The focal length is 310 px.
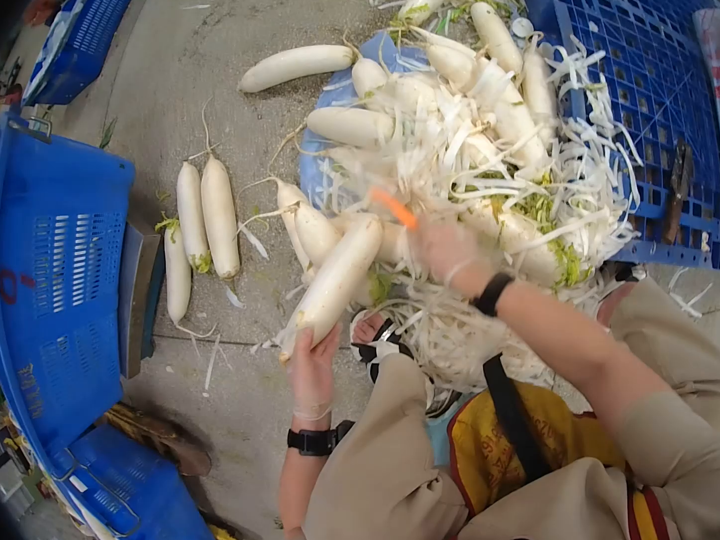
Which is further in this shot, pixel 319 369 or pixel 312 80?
pixel 312 80

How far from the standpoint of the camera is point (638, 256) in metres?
0.369

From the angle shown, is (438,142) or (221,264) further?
(221,264)

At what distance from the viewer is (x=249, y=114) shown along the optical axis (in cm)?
58.5

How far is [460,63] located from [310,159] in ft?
1.034

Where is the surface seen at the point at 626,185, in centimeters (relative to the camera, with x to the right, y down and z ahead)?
(43.5, -14.8, 35.0)

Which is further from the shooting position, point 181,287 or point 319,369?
point 181,287

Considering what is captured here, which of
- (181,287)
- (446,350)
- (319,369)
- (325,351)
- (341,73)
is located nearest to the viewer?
(319,369)

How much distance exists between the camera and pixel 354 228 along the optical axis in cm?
45.0

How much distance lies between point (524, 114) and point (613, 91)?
0.216 m

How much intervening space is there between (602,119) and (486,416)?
1.677 ft

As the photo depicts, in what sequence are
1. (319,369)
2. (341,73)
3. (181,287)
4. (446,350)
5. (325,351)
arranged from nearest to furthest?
(319,369)
(325,351)
(446,350)
(341,73)
(181,287)

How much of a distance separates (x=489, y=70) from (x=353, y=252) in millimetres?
348

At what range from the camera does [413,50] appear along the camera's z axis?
48.6 centimetres

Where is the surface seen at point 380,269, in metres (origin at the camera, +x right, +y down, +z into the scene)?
(0.036, -0.001, 0.544)

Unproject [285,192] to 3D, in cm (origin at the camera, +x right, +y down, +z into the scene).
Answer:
(-14.1, -14.2, 54.7)

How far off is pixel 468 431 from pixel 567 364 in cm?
19.4

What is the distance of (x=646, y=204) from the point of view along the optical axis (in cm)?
34.9

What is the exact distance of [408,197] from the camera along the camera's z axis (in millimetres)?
486

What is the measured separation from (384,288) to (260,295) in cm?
28.0

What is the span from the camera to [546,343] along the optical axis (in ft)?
0.907

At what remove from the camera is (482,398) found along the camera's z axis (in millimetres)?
392

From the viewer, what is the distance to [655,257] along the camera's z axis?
0.368 meters
